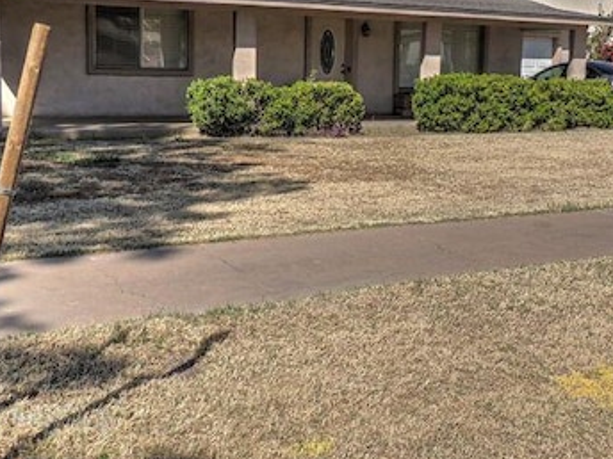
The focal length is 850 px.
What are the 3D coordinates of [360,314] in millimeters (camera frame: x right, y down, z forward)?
(333, 514, 5222)

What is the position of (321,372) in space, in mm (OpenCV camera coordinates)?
(76, 708, 4256)

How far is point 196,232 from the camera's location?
24.3 feet

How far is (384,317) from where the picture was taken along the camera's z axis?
16.9 ft

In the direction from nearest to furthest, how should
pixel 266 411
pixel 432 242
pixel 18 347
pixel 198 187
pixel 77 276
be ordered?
pixel 266 411
pixel 18 347
pixel 77 276
pixel 432 242
pixel 198 187

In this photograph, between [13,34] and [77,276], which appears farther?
[13,34]

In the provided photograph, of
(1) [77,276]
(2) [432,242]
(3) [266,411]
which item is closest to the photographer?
(3) [266,411]

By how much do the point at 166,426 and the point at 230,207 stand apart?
5099mm

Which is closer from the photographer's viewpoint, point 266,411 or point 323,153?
point 266,411

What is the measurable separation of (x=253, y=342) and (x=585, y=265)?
3029mm

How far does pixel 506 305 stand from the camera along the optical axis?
5466 mm

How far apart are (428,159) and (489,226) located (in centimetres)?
499

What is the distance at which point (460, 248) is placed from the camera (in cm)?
703

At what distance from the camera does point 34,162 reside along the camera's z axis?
37.6 feet

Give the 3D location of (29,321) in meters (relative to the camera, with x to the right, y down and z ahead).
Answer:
(-1.61, 0.53, 5.00)

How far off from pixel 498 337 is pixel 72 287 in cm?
280

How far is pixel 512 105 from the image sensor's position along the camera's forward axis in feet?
57.0

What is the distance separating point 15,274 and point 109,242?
1.12m

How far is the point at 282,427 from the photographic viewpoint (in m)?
3.67

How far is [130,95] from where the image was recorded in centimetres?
1763

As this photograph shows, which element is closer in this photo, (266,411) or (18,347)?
(266,411)

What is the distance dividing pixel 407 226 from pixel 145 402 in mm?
4364

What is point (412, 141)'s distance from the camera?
15217 mm
